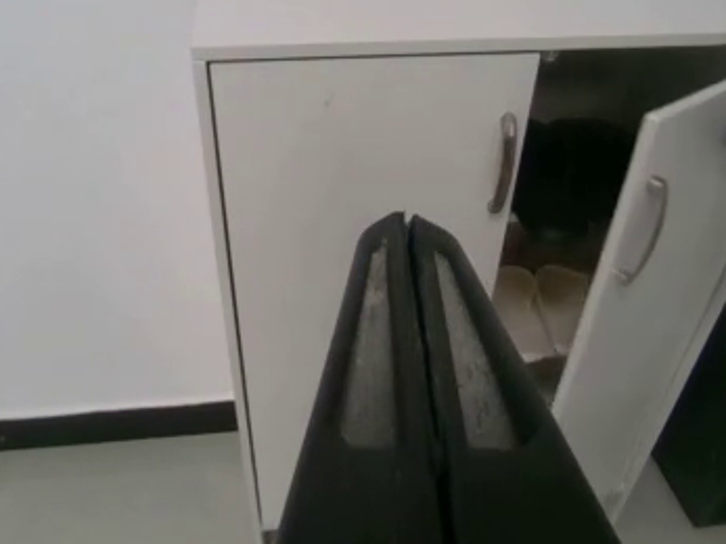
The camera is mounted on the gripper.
<question>Any idea how far pixel (425, 30) is from the slippers at (532, 308)?
[a] 2095 mm
[b] 751 mm
[c] 450 mm
[d] 1255 mm</question>
<answer>[c] 450 mm</answer>
<question>Not the pixel distance, the real one: how far is pixel (218, 197) from pixel (386, 55)?
[a] 149 mm
[b] 220 mm
[c] 325 mm
[d] 101 mm</question>
<answer>[a] 149 mm</answer>
<question>Is the slippers at (532, 308) further away from the camera than pixel (143, 461)?
[a] Yes
[b] No</question>
<answer>[b] No</answer>
<question>How far does the camera sit from pixel (34, 421)?
[a] 407 mm
[b] 631 mm
[c] 979 mm</question>
<answer>[c] 979 mm</answer>
<question>Distance from pixel (111, 74) to pixel (34, 421)?
[a] 1913 mm
[b] 1027 mm
[c] 552 mm</question>
<answer>[c] 552 mm</answer>
<question>Between pixel (568, 314) and pixel (386, 55), which is at greater depth?
[a] pixel (386, 55)
[b] pixel (568, 314)</question>
<answer>[b] pixel (568, 314)</answer>
<question>Please report the distance between the lens and pixel (425, 30).
[a] 274 mm
[b] 166 mm
[c] 753 mm
[d] 454 mm</question>
<answer>[d] 454 mm</answer>
<question>For my depth test, please say which of pixel (111, 74) and pixel (218, 197) is the farther object.
[a] pixel (218, 197)
[b] pixel (111, 74)</question>
<answer>[b] pixel (111, 74)</answer>
